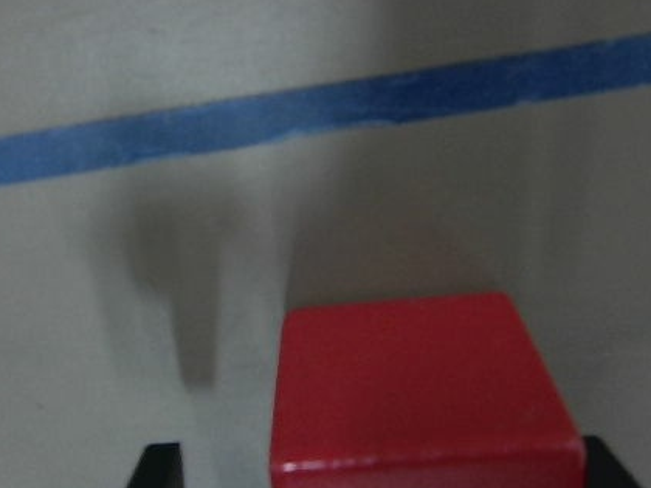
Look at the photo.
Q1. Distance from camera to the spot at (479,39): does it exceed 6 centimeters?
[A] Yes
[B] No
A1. A

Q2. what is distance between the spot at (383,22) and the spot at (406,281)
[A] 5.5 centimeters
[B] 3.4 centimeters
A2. A

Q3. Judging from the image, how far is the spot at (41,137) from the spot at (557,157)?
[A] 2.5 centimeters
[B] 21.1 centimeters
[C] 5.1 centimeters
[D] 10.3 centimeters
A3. D

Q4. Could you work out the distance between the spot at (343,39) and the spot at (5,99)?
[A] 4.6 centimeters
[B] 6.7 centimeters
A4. B

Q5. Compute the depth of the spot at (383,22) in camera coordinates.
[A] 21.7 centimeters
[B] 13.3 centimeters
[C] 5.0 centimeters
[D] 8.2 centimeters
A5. B

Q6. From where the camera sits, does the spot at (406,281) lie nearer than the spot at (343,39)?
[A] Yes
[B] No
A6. B

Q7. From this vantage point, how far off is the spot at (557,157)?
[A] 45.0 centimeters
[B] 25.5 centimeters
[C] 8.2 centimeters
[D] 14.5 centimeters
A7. D

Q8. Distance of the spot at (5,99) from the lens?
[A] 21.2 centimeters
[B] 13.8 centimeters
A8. B

